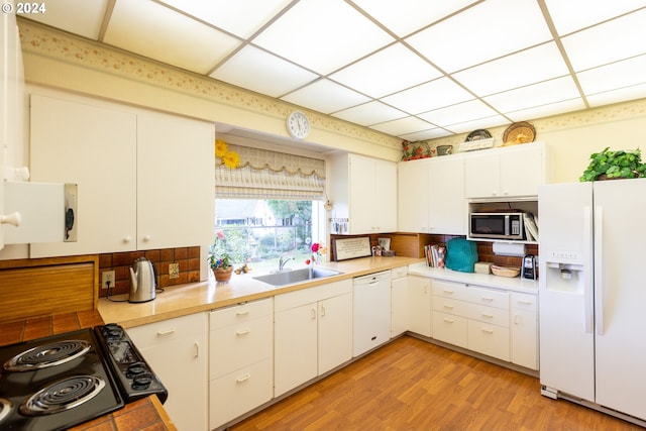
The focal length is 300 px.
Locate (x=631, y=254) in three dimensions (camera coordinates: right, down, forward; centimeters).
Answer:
(214, 27, 206)

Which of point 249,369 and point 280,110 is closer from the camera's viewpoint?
point 249,369

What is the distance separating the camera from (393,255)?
3990 mm

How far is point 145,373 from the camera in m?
1.02

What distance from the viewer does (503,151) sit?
308 centimetres

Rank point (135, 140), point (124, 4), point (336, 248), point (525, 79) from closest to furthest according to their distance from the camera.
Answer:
point (124, 4) → point (135, 140) → point (525, 79) → point (336, 248)

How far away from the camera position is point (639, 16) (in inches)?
60.0

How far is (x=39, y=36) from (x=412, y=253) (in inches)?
151

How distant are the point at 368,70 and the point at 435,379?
264cm

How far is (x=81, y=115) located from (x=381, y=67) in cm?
186

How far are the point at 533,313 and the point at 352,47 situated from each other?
104 inches

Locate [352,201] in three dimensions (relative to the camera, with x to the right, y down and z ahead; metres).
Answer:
(0.34, -0.16, 3.39)

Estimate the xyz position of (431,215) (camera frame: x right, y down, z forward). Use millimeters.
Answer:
(1328, 0, 3631)

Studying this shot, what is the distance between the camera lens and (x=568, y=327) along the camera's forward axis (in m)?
2.30

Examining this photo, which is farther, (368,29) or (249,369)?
(249,369)

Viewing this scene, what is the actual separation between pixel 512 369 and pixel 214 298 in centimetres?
280

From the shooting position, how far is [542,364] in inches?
95.3

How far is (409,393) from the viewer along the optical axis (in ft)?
8.07

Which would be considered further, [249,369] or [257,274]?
[257,274]

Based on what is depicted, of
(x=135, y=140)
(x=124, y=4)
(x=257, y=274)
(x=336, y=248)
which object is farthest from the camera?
(x=336, y=248)

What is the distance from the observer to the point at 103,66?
1.78m

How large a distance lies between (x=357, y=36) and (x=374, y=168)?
206 cm

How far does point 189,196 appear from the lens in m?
2.08
